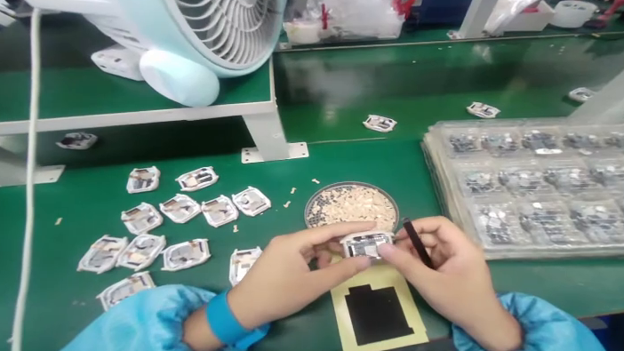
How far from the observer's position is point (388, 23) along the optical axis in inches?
24.38

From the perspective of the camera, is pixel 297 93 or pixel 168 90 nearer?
pixel 168 90

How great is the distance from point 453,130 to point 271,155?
0.264m

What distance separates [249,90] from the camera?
0.312 m

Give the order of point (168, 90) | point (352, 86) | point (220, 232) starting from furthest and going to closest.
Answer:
point (352, 86), point (220, 232), point (168, 90)

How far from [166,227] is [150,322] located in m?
0.173

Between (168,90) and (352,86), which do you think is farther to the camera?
(352,86)

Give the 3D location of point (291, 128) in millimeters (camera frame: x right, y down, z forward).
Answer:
(-59, -192, 840)

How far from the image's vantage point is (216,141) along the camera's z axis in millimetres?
509

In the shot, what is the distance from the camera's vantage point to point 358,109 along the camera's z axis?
80.3 centimetres

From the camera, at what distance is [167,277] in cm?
33.2

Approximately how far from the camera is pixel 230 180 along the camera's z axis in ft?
1.377

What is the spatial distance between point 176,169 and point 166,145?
90 mm

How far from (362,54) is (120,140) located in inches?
23.27

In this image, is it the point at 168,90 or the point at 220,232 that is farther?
the point at 220,232

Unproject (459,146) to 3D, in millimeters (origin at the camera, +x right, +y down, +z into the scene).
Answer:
(202, -53, 357)

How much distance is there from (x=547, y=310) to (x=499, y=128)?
0.929ft

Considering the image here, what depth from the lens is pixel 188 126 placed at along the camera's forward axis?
20.58 inches

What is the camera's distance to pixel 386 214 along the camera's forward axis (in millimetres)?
343

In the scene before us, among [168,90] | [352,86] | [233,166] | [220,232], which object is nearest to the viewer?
[168,90]

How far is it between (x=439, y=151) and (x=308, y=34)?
0.509 meters

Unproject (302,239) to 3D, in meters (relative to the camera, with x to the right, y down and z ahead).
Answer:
(-0.008, 0.074, 0.249)

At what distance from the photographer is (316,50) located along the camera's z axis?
0.666 meters
